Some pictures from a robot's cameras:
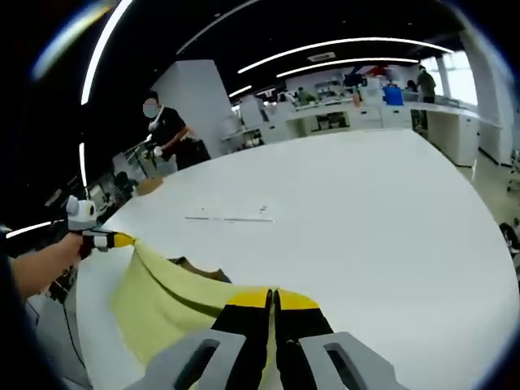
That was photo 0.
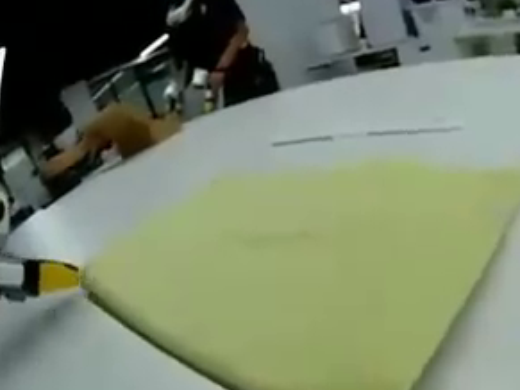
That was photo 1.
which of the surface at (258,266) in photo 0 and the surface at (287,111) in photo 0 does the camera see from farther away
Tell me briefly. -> I think the surface at (287,111) in photo 0.
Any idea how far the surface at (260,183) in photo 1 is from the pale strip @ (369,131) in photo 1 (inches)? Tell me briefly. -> roughly 6.2 inches
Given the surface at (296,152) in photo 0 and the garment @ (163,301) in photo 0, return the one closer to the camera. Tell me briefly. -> That's the garment @ (163,301) in photo 0.
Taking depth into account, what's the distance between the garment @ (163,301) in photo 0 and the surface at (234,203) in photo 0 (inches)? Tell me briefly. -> My estimate is 11.3 inches.
